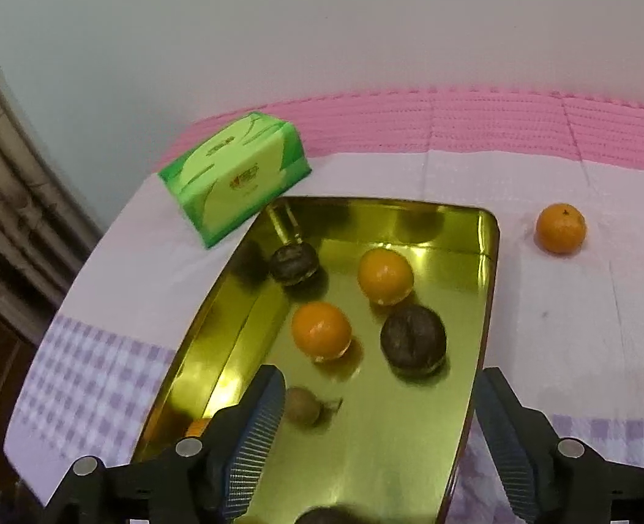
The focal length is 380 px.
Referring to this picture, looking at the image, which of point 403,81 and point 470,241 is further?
point 403,81

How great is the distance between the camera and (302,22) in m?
0.420

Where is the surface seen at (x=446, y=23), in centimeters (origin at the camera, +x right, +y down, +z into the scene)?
(13.5, -28.4, 36.3)

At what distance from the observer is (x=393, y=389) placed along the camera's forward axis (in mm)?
217

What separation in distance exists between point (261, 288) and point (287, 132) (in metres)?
0.153

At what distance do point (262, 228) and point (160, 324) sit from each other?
13.2 cm

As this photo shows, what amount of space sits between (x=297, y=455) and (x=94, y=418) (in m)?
0.203

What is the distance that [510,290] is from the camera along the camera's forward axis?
233 mm

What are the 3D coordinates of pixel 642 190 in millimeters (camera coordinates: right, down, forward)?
(282, -69, 243)

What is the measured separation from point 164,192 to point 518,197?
1.384 feet

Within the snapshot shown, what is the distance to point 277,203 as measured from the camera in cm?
29.2

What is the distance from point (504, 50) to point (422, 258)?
0.987 feet

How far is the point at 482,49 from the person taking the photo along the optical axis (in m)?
0.372

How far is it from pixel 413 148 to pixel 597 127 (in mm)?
211

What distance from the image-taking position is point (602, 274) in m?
0.214

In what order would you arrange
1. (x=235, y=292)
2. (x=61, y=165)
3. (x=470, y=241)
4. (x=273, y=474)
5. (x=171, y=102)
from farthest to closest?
(x=61, y=165) > (x=171, y=102) > (x=235, y=292) > (x=470, y=241) > (x=273, y=474)

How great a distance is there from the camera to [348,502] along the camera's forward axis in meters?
0.182

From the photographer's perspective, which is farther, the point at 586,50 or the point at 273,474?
the point at 586,50

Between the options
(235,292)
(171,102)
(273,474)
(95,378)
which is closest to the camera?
(273,474)

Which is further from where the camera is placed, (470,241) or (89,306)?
(89,306)

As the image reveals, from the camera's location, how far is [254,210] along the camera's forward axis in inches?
14.41

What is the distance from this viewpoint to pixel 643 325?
0.588 feet

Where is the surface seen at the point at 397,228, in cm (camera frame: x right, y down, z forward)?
(5.4, -2.4, 26.9)
